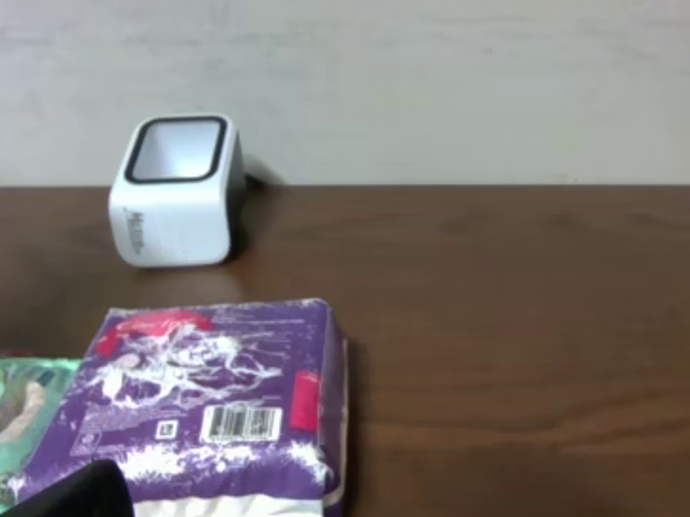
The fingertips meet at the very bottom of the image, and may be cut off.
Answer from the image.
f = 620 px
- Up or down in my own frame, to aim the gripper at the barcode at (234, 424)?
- Down.
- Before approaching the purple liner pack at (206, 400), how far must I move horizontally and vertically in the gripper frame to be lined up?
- Left 9.5 centimetres / down 8.5 centimetres.
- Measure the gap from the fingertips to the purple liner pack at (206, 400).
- Roughly 19.4 centimetres.
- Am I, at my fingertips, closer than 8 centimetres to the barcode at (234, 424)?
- Nope.
